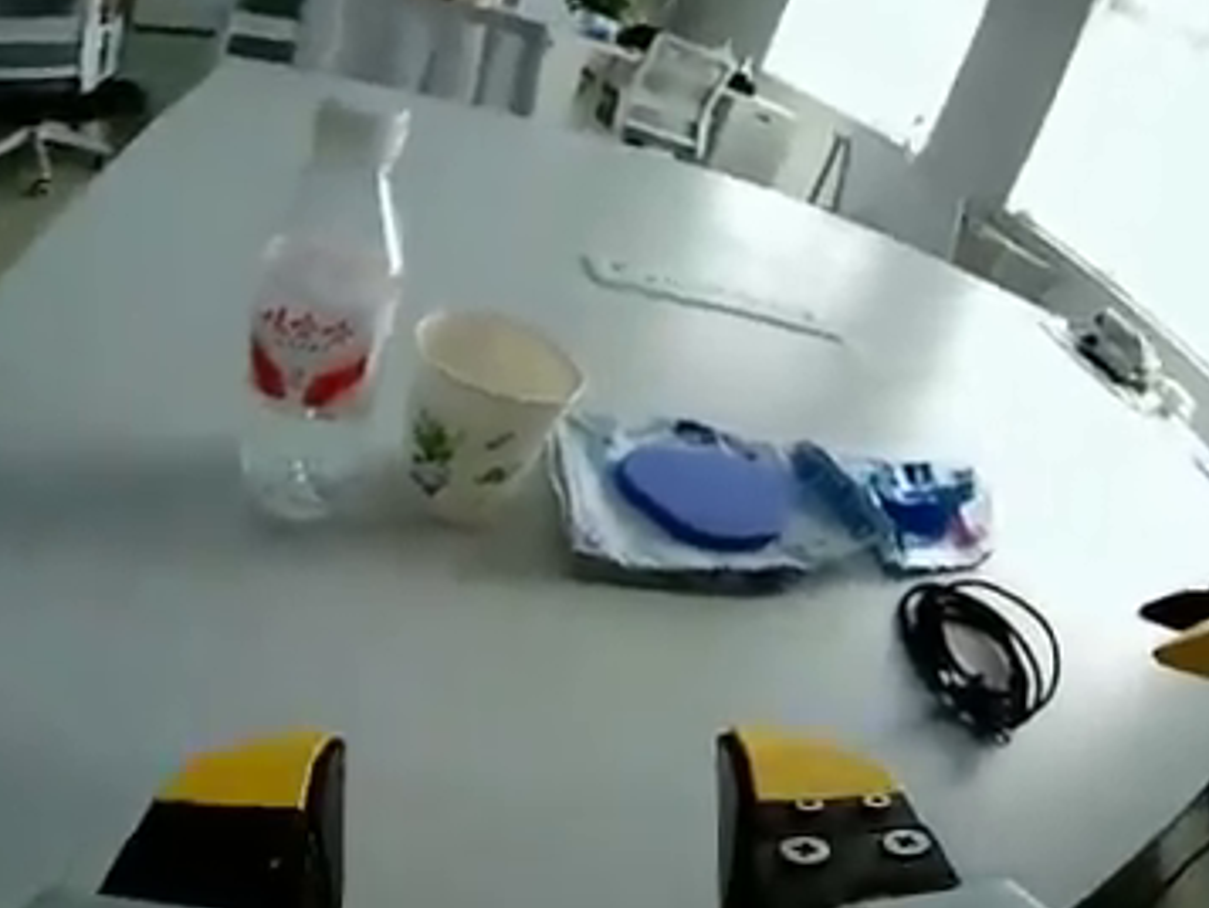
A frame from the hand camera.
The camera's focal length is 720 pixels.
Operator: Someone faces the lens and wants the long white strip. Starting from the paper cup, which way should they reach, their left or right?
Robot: left
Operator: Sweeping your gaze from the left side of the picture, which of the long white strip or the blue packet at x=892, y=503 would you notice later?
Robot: the blue packet
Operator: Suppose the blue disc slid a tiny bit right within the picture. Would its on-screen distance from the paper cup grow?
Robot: yes
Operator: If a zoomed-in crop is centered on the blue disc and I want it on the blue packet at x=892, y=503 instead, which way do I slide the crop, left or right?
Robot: right
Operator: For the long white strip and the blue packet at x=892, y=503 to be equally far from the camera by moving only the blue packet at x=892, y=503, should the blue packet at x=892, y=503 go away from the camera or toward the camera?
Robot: away from the camera
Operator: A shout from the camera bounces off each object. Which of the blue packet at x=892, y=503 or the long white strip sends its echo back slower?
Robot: the long white strip
